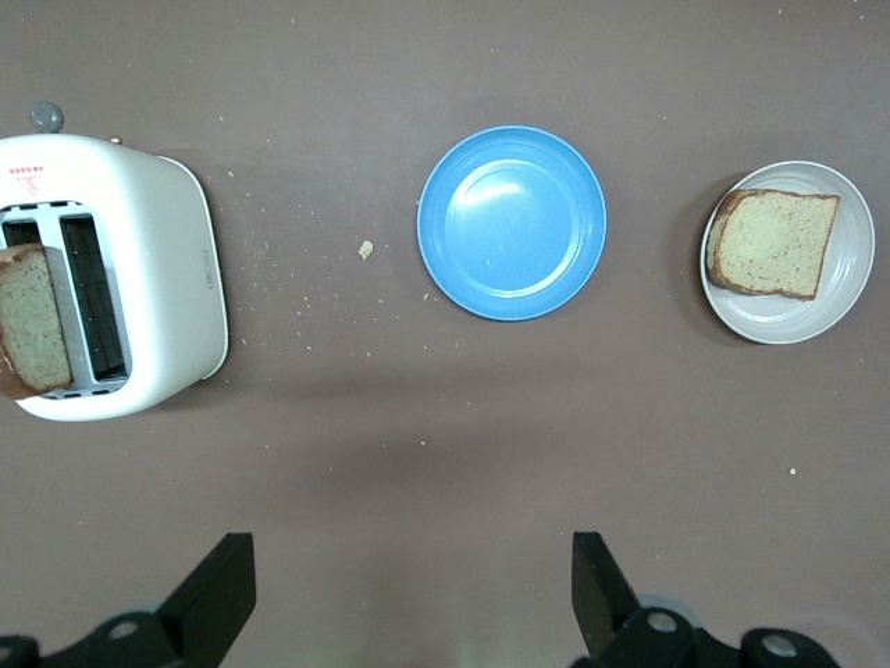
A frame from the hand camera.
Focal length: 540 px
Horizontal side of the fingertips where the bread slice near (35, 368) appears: left
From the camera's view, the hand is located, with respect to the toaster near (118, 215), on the right.
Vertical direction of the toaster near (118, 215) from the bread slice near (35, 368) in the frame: up
